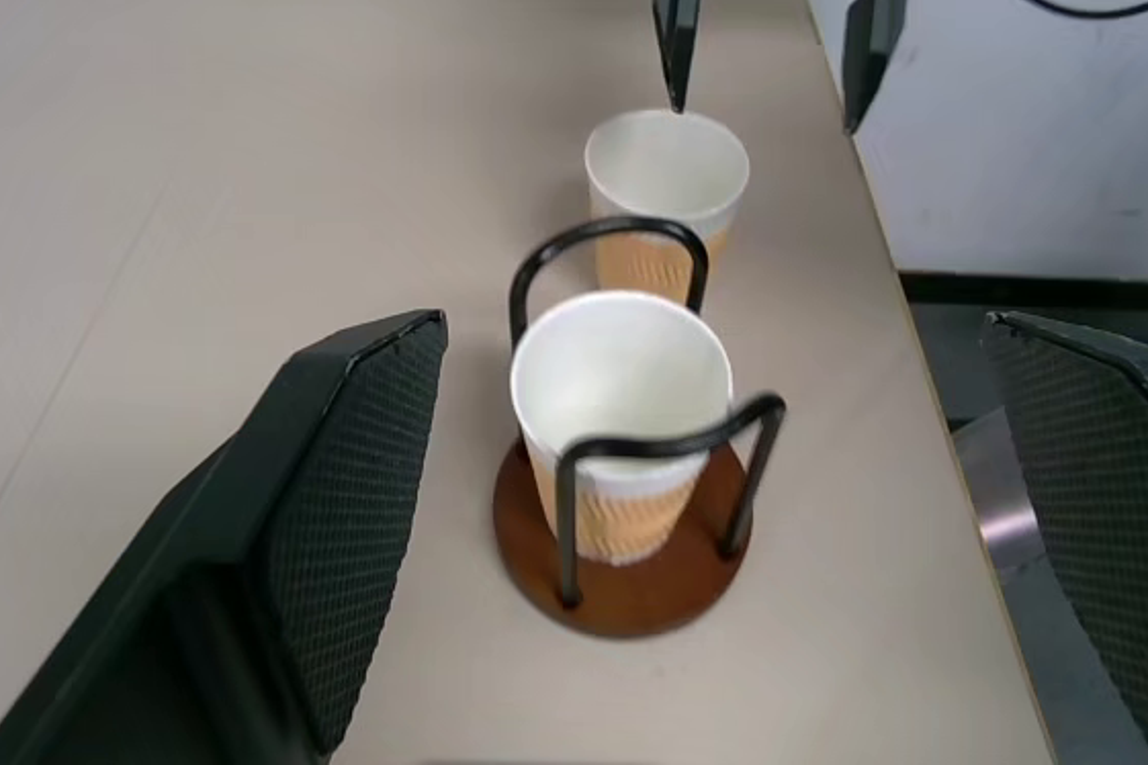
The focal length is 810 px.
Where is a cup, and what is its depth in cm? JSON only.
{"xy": [657, 162], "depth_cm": 36.3}
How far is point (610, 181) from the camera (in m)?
0.357
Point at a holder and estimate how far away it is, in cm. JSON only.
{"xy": [661, 592], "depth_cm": 30.1}
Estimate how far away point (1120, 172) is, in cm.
108.2
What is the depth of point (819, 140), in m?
0.482
